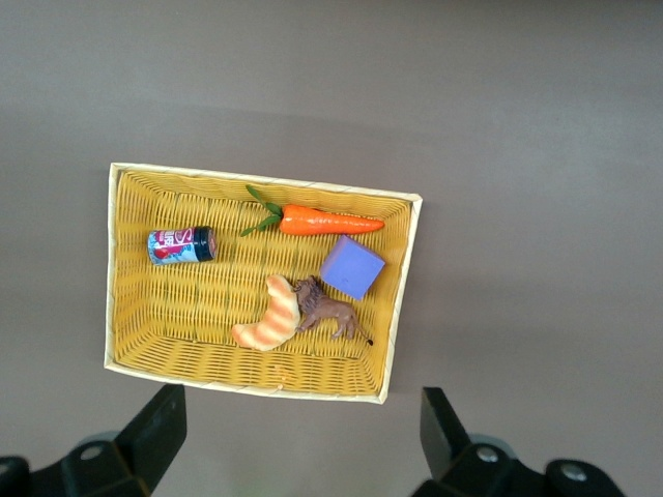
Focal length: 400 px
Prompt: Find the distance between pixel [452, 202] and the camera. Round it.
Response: 57 centimeters

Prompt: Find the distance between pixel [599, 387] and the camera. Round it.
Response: 63 centimeters

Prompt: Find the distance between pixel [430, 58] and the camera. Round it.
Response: 54 centimeters

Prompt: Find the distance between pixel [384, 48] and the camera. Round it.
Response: 54 centimeters

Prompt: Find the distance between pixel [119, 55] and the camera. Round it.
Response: 53 centimeters

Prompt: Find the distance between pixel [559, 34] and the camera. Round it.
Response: 54 centimeters

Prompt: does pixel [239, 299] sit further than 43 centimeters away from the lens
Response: yes

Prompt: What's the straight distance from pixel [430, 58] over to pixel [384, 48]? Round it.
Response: 6 centimeters

